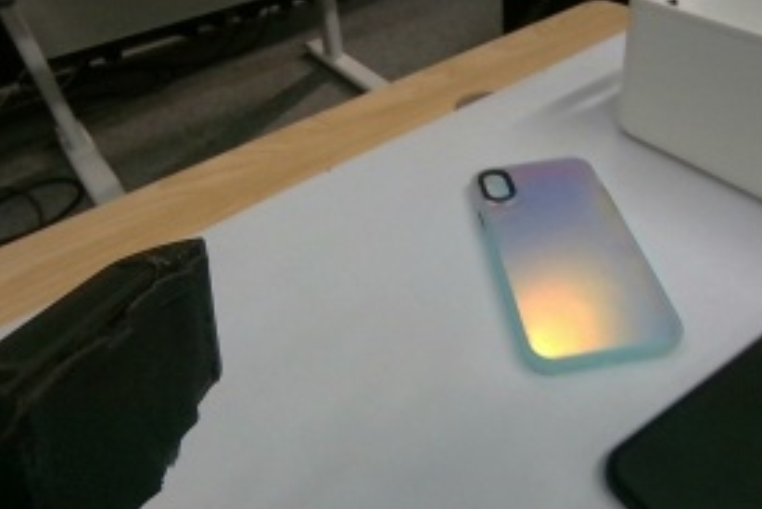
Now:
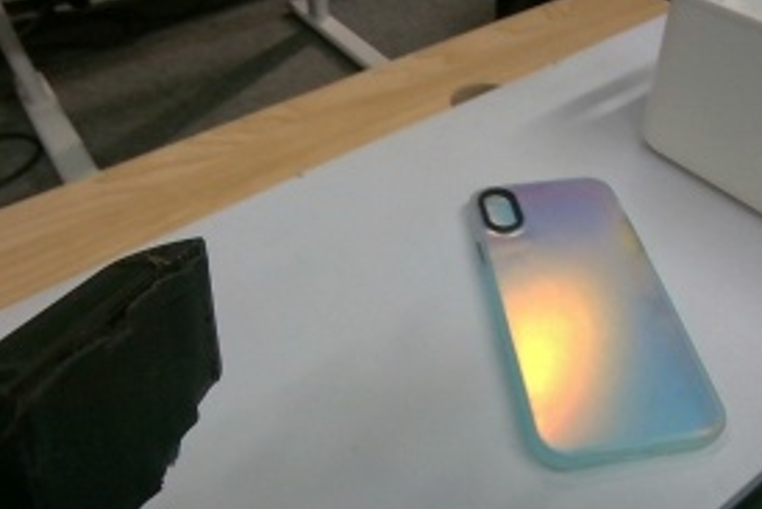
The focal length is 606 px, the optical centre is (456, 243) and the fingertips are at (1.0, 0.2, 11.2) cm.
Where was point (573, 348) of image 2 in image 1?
[558, 285]
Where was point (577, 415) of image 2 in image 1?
[562, 331]
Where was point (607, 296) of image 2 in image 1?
[586, 244]
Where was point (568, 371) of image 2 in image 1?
[555, 301]
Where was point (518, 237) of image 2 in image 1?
[512, 205]
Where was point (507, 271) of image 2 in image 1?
[504, 230]
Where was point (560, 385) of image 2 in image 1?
[548, 311]
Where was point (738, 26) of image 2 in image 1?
[691, 25]
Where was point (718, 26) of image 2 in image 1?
[673, 26]
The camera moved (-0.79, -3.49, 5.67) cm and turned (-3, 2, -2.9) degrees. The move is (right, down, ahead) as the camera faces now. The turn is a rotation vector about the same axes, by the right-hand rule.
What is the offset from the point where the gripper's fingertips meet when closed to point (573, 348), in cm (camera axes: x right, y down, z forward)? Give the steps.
In image 1: (558, 285)
Lens distortion: small
Without the rotation = (558, 285) rotated by (3, -2, 2.9) degrees = (535, 258)
Shift in y = 258 - 348 = -90 px
Pixels from centre = 258 - 243 = 15 px
Depth = (focal length × move down - pixels from centre × move ahead) / shift = (606 × (-3.49) - 15 × 5.67) / (-90) = (-2114.94 - 85.05) / (-90) = -2199.99 / (-90) = 24.4 cm
Right of the camera = (x - centre x) × depth / focal length = (573 - 456) × 24.4 / 606 = 4.7 cm
Down from the camera = (y - centre y) × depth / focal length = (348 - 243) × 24.4 / 606 = 4.2 cm
From the fingertips = (right, down, depth) - fingertips = (4.7, 4.2, 24.4) - (1.0, 0.2, 11.2) = (3.7, 4.0, 13.2) cm
Between the fingers? no
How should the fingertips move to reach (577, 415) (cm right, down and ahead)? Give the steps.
In image 1: (562, 331)
Lens distortion: small
Without the rotation = (562, 331) rotated by (3, -2, 2.9) degrees = (536, 303)
Shift in y = 303 - 415 = -112 px
Pixels from centre = 303 - 243 = 60 px
Depth = (focal length × move down - pixels from centre × move ahead) / shift = (606 × (-3.49) - 60 × 5.67) / (-112) = (-2114.94 - 340.2) / (-112) = -2455.14 / (-112) = 21.9 cm
Right of the camera = (x - centre x) × depth / focal length = (577 - 456) × 21.9 / 606 = 4.4 cm
Down from the camera = (y - centre y) × depth / focal length = (415 - 243) × 21.9 / 606 = 6.2 cm
From the fingertips = (right, down, depth) - fingertips = (4.4, 6.2, 21.9) - (1.0, 0.2, 11.2) = (3.4, 6.0, 10.7) cm
Between the fingers? no
